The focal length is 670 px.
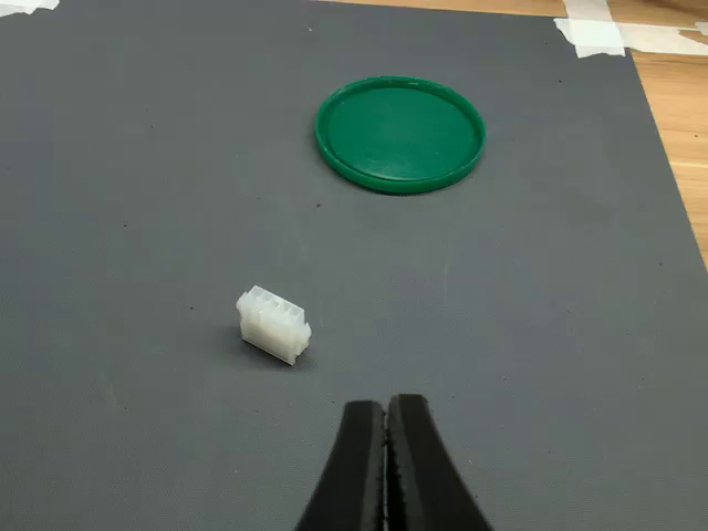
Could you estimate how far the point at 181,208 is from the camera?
30.8cm

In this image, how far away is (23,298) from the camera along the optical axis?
0.895 feet

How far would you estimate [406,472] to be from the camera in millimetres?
145

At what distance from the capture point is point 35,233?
11.61 inches

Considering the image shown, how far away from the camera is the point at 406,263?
291 mm

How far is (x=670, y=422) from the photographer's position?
0.812ft

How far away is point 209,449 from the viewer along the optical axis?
23.4cm

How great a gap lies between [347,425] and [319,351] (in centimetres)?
11.2

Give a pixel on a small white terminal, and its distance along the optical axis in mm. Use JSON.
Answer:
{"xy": [273, 324], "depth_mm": 248}

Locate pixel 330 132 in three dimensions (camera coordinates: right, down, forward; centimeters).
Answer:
(-1.2, -6.8, 34.2)

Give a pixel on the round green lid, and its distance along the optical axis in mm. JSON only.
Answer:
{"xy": [399, 131], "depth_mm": 344}

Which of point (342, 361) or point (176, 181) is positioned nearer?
point (342, 361)

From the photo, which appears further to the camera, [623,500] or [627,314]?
[627,314]

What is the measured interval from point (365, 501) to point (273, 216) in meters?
0.194

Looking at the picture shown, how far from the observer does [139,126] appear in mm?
343

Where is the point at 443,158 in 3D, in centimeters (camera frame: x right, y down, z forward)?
(4.4, -5.3, 33.1)

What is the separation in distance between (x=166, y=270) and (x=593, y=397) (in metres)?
0.178

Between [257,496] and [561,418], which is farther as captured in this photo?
[561,418]

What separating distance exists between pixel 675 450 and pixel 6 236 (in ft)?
0.921
